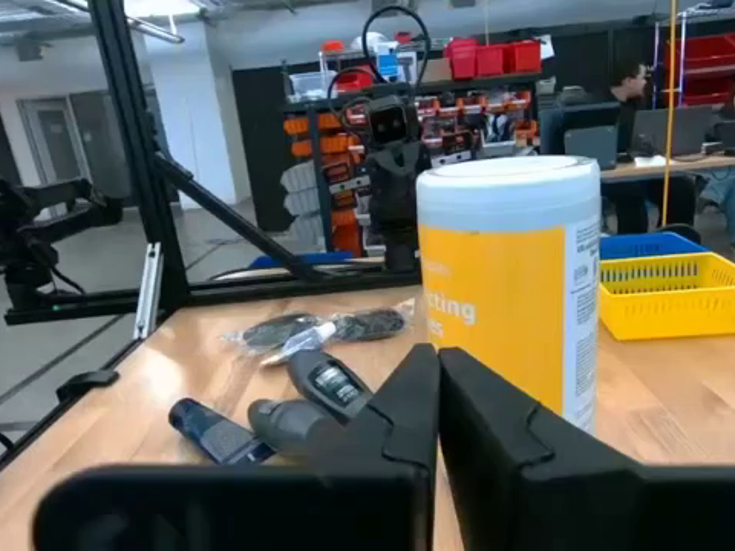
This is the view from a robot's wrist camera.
| the spot at pixel 440,219 camera distance (feet) | 1 |
| depth to the spot at pixel 164,55 (feet) | 14 |
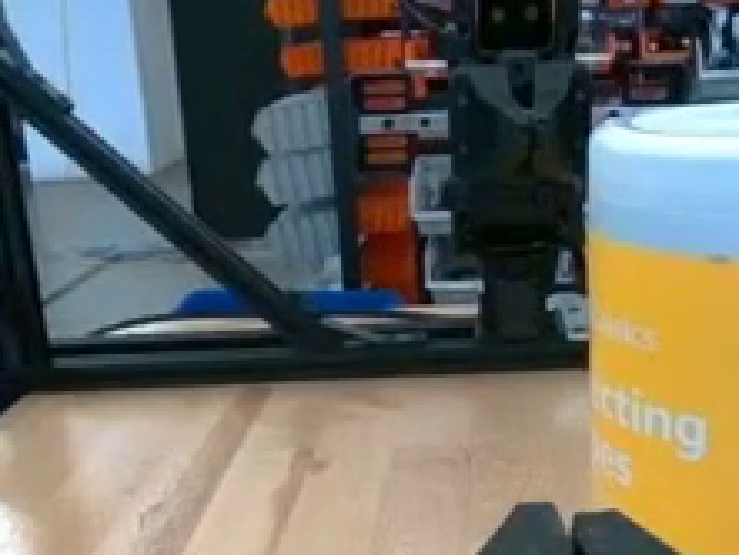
| the spot at pixel 339,162 camera distance (feet) | 9 |
| depth to the spot at pixel 85,239 (feet) | 13 |
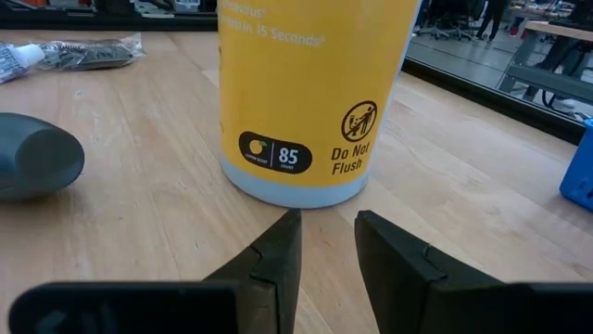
| the spot at pixel 101,86 camera distance (feet) | 1 |
| depth to the spot at pixel 431,31 (feet) | 16 |
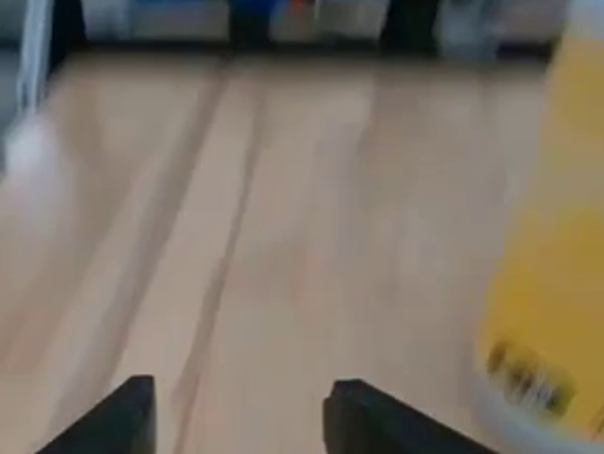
| the spot at pixel 302,164 camera distance (feet) | 2 |
| depth to the spot at pixel 483,358 (feet) | 1 |
